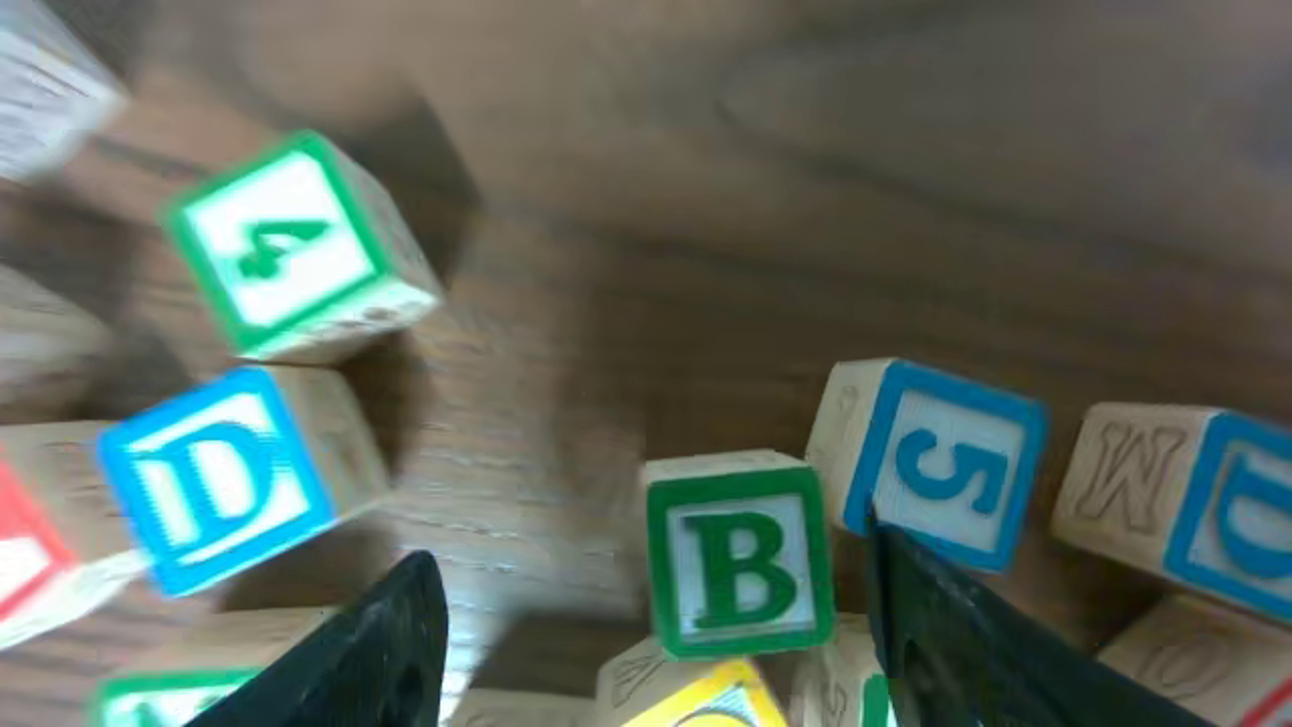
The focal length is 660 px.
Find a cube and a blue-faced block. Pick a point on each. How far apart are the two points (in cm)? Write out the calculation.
Cube: at (297, 245), depth: about 11.1 cm
Blue-faced block: at (1177, 483), depth: about 11.3 cm
Difference in the image plane: about 15.8 cm
Depth difference = 11.3 - 11.1 = 0.2 cm
Straight-line distance = sqrt(difference in the image plane^2 + depth difference^2) = sqrt(15.8^2 + 0.2^2) = 15.8 cm
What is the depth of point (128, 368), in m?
0.139
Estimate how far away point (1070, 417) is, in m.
0.144
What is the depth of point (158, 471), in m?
0.108
